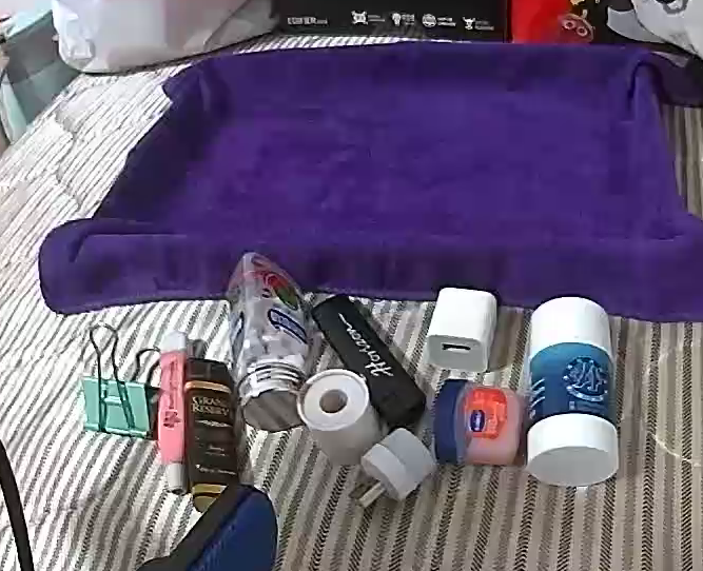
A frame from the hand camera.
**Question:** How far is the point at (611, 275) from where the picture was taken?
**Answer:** around 0.281 metres

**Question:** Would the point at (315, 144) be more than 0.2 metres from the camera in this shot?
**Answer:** yes

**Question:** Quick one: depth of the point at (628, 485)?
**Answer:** around 0.236 metres

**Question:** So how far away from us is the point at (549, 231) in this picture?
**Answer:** around 0.337 metres

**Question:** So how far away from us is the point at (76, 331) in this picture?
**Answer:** around 0.364 metres

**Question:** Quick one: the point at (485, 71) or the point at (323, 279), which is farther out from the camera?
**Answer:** the point at (485, 71)

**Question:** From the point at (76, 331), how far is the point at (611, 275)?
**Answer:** around 0.300 metres

